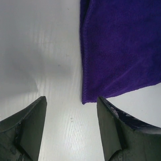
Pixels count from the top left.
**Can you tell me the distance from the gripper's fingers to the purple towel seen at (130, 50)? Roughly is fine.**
~111 millimetres

